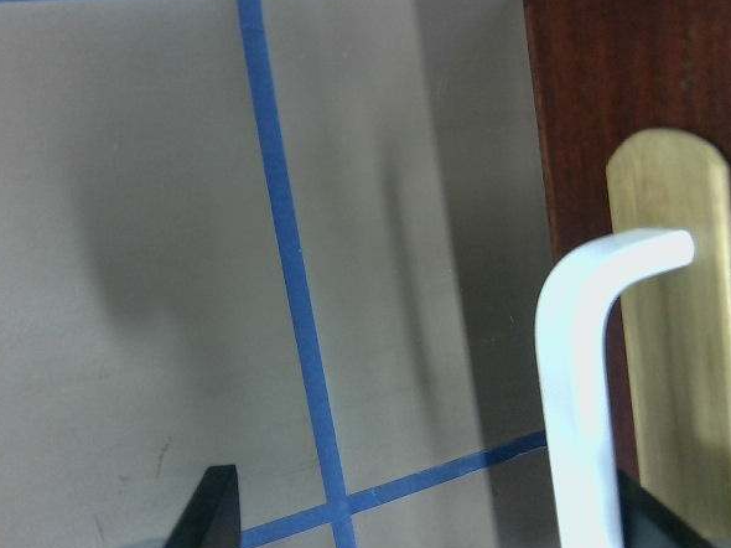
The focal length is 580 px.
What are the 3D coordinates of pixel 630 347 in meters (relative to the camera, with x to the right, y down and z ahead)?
(0.079, 0.022, 0.173)

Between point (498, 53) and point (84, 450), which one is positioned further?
point (498, 53)

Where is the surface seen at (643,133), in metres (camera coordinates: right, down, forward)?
(0.079, -0.040, 0.163)

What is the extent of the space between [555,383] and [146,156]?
0.605 feet

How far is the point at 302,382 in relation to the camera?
0.274 metres

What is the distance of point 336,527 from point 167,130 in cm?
20.4

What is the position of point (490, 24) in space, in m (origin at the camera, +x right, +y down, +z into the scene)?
(0.060, -0.121, 0.278)

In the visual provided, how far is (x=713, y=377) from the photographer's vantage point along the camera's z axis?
149mm

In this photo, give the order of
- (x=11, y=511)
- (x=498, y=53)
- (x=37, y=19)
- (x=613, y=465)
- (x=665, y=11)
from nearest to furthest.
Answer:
(x=613, y=465) → (x=665, y=11) → (x=37, y=19) → (x=11, y=511) → (x=498, y=53)

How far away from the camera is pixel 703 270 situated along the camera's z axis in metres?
0.148

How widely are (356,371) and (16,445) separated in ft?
0.483

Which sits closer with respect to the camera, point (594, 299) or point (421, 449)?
point (594, 299)

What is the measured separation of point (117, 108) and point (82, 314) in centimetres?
8.5

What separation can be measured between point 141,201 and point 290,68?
0.085 metres

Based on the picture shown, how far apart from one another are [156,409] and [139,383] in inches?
0.56

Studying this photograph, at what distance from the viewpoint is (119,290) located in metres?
0.244

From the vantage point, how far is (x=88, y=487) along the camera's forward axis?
25.2 cm

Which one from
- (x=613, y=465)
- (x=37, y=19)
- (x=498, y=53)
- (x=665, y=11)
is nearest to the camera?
(x=613, y=465)

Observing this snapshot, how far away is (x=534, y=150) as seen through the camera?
296mm

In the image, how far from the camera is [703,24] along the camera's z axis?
146 millimetres

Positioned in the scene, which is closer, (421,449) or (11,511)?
(11,511)

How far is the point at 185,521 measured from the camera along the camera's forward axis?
0.386 ft

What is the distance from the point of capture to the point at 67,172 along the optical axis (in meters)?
0.232
